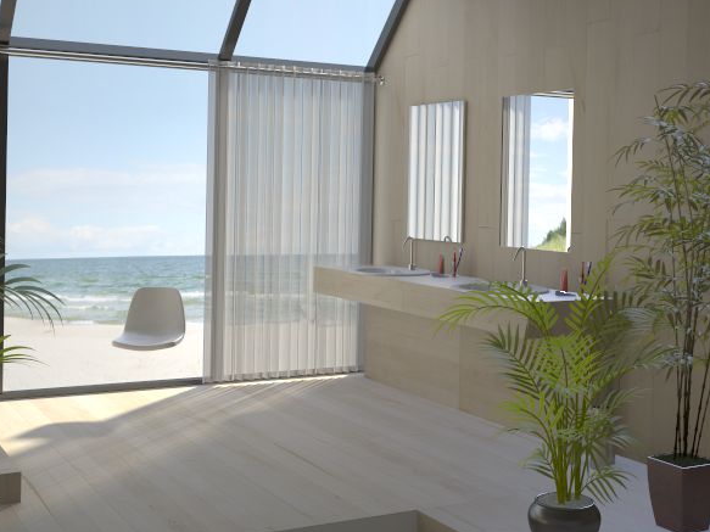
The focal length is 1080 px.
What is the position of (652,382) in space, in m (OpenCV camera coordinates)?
(1.42, 0.56, 5.12)

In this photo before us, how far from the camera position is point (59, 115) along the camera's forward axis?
1652 centimetres

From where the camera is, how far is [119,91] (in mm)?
16761

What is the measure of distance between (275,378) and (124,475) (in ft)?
8.16

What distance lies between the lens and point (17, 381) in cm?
1664

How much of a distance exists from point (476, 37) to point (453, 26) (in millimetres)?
285

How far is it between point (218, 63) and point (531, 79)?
83.3 inches

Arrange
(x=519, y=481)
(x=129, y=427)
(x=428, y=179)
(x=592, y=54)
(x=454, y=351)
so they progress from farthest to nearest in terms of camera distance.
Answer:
(x=428, y=179)
(x=454, y=351)
(x=129, y=427)
(x=592, y=54)
(x=519, y=481)

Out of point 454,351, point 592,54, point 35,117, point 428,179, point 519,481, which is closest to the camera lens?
point 519,481

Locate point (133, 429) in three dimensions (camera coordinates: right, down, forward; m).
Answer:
(-1.17, 0.86, 5.85)

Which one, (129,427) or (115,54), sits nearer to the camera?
(129,427)

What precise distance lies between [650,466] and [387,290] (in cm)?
241

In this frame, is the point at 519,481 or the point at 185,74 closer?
the point at 519,481

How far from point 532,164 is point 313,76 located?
6.35 feet

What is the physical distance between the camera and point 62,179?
16.6 meters

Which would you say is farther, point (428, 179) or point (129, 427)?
point (428, 179)

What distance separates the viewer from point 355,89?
734 cm

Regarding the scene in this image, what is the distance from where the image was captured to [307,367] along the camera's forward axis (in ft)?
24.3

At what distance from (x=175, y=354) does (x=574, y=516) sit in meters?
14.0

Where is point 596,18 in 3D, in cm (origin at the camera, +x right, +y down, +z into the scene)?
(124, -127, 541)

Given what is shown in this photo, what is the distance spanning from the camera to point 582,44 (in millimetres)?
5510

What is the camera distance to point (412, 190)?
7.07 meters

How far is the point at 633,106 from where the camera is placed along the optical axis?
518 centimetres
